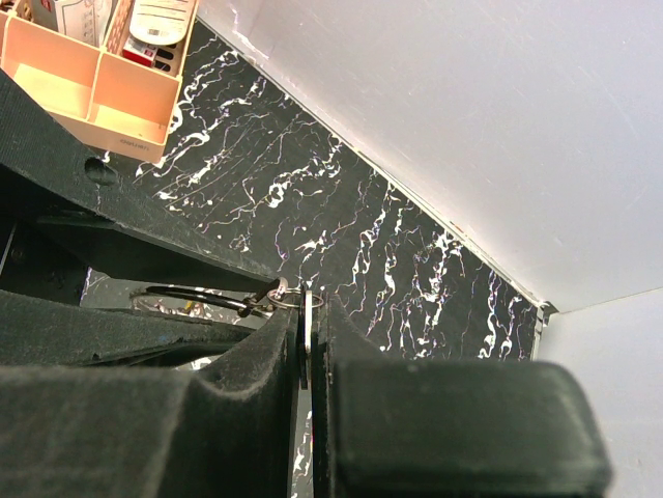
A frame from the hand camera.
* **the spot at pixel (382,307) depth:** 23.8 inches.
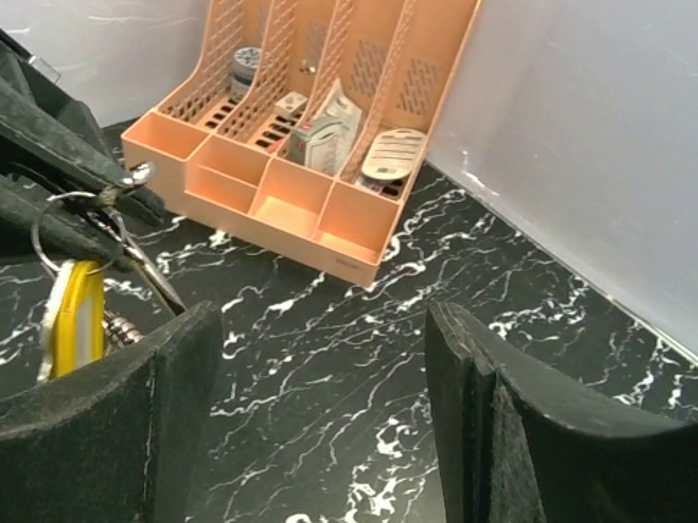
* **the spot at pixel (499,444) depth:** 3.4 inches.
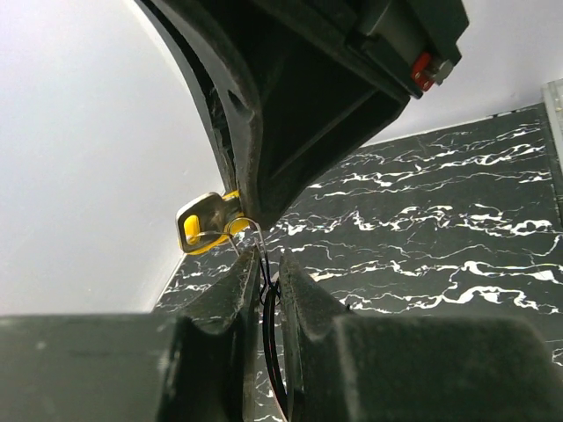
* **the spot at pixel (25,267) depth:** 23.3 inches.
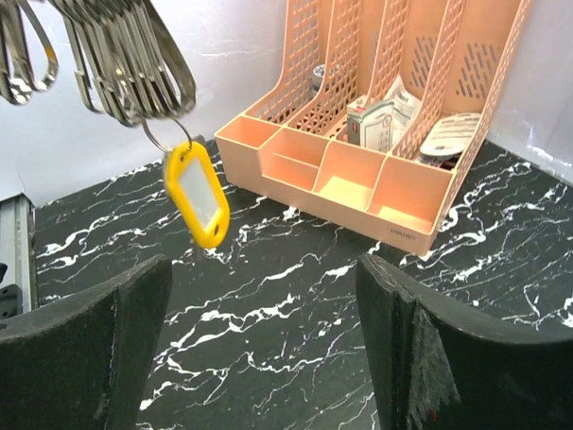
* **the spot at pixel (491,303) depth:** 15.9 inches.
